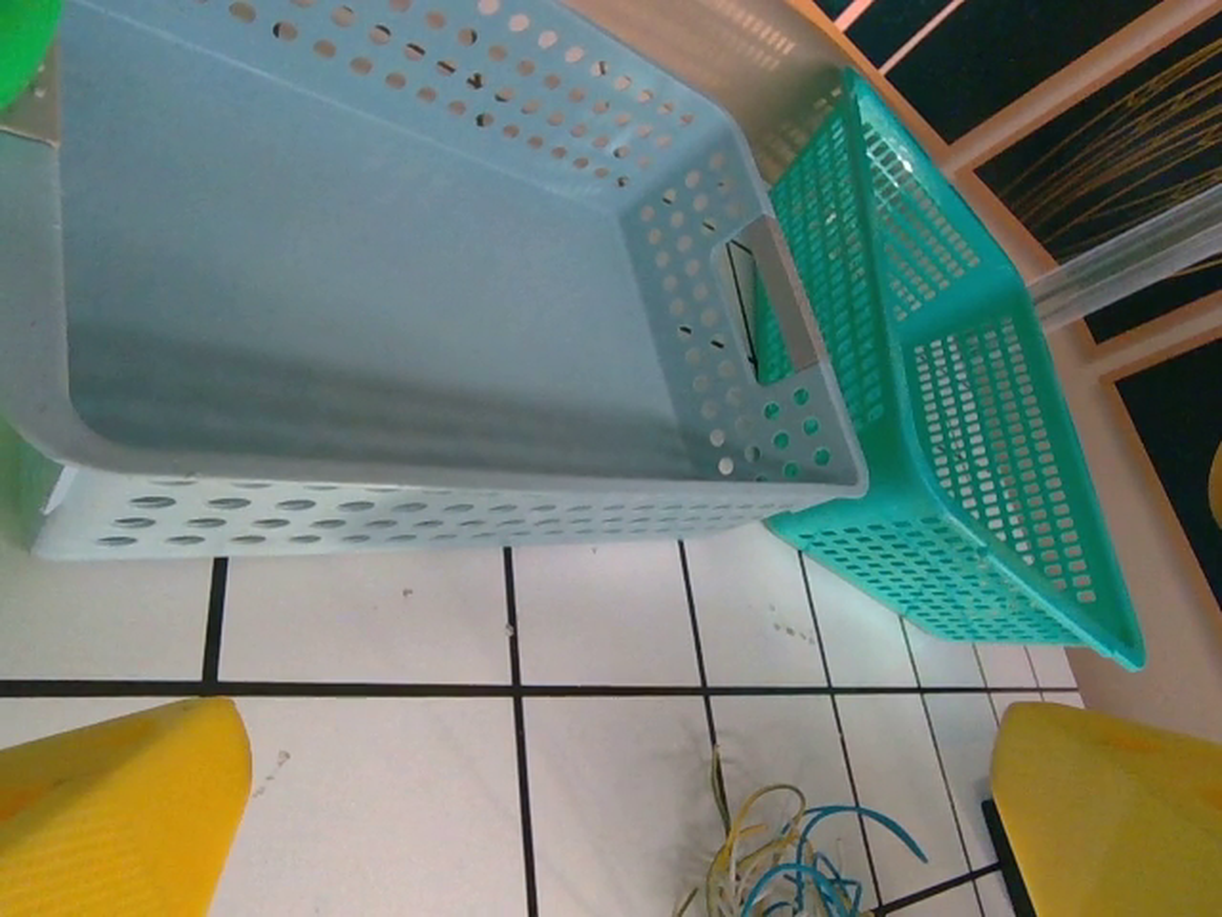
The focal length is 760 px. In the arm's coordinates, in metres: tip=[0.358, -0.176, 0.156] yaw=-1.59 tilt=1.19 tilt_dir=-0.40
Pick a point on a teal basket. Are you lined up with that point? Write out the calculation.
Teal basket: pixel (974, 535)
Where the gripper would land if lowered vertically: (208, 841)
Gap right in the picture ≈ 0.240 m
Gap up in the picture ≈ 0.128 m
Picture right, in the arm's axes = (cos(yaw), sin(yaw)) = (cos(-1.59), sin(-1.59)) = (-0.019, -1.000)
Picture up, in the arm's axes = (-sin(yaw), cos(yaw)) = (1.000, -0.019)
Move = gap right · picture right + gap up · picture up = 0.240 · (-0.019, -1.000) + 0.128 · (1.000, -0.019) = (0.123, -0.242) m
New position = tip + move = (0.358, -0.176) + (0.123, -0.242) = (0.481, -0.418) m
Distance to move = √(0.123² + (-0.242)²) = 0.271 m
Lined up (within 0.02 m)? 0.271 ≥ 0.02, so no
